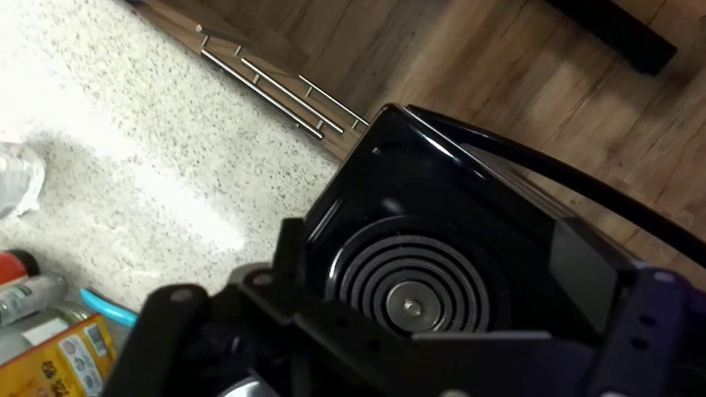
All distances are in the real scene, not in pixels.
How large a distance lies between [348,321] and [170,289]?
0.044 m

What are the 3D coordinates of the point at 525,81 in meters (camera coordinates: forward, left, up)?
(1.218, -0.455, 0.310)

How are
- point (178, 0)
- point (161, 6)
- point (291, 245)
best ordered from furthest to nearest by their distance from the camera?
point (178, 0) → point (161, 6) → point (291, 245)

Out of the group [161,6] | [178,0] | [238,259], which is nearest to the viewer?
[238,259]

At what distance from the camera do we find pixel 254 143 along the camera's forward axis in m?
0.525

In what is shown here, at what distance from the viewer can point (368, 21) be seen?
126.0 centimetres

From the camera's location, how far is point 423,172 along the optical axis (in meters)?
0.447

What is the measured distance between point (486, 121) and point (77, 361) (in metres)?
1.062

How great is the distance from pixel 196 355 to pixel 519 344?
6.8 centimetres

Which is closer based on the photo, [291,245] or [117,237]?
[291,245]

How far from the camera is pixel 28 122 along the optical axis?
57.2 cm

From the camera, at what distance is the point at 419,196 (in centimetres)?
45.2

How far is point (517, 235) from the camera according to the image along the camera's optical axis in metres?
0.437

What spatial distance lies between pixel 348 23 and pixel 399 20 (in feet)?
0.461

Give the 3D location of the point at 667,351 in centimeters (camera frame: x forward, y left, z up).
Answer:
(8.5, -5.7, -2.8)

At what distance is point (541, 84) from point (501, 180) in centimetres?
90.3

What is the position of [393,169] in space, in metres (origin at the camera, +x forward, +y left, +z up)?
(0.452, -0.040, 0.029)

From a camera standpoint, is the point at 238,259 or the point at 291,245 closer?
the point at 291,245

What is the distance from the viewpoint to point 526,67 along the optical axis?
1211mm

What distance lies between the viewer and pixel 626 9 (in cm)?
115.5

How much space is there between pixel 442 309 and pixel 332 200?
15.6cm

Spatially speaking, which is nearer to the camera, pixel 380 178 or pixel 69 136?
pixel 380 178

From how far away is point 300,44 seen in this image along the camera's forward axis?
1.305m
